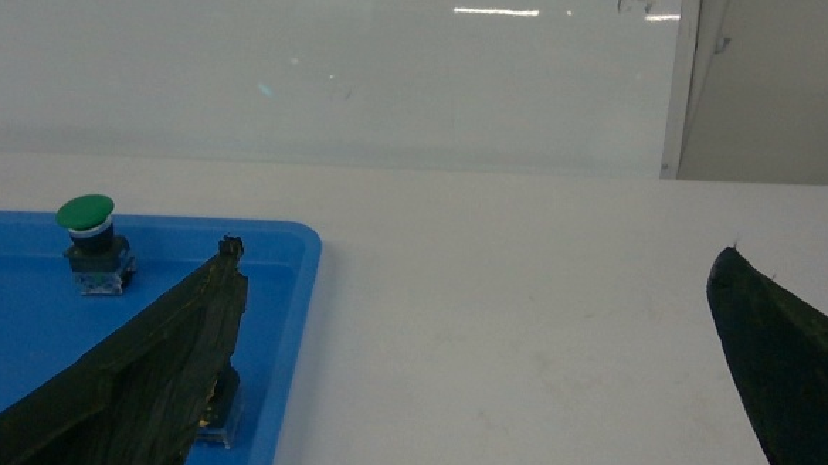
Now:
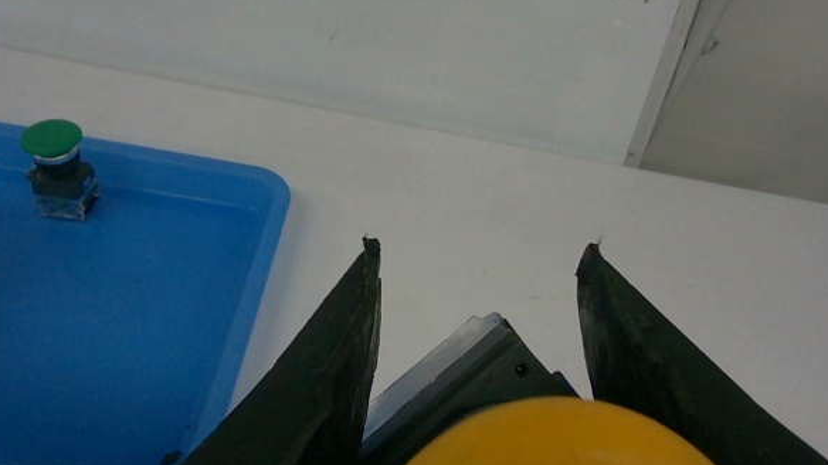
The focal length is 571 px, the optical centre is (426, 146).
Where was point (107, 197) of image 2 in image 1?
[143, 270]
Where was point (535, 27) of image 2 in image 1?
[542, 55]
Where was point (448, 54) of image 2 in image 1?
[462, 95]
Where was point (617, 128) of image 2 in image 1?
[645, 142]
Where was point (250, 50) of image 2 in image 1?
[271, 121]
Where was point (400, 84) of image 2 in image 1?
[420, 132]
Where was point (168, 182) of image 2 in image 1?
[200, 248]
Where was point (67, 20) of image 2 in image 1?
[100, 120]
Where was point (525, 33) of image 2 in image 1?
[533, 62]
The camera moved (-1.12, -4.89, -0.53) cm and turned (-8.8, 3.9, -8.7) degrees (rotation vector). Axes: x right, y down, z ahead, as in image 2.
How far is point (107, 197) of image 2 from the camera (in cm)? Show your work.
In image 1: (143, 270)
Lens distortion: small
Without the rotation = (143, 270) rotated by (8.8, -3.9, 8.7) degrees = (88, 136)
Parallax in y = 136 − 197 = -61 px
Pixels from centre = 136 − 146 = -10 px
Depth = (focal length × move down − pixels from centre × move ahead) ÷ parallax = (571 × (-4.89) − (-10) × (-0.53)) ÷ (-61) = (-2792.19 − 5.3) ÷ (-61) = -2797.49 ÷ (-61) = 45.9 cm
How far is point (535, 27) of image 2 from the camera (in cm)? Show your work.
In image 1: (542, 55)
Lens distortion: small
Without the rotation = (542, 55) rotated by (8.8, -3.9, 8.7) degrees = (525, -19)
Parallax in y = -19 − 27 = -46 px
Pixels from centre = -19 − 146 = -165 px
Depth = (focal length × move down − pixels from centre × move ahead) ÷ parallax = (571 × (-4.89) − (-165) × (-0.53)) ÷ (-46) = (-2792.19 − 87.45) ÷ (-46) = -2879.64 ÷ (-46) = 62.6 cm
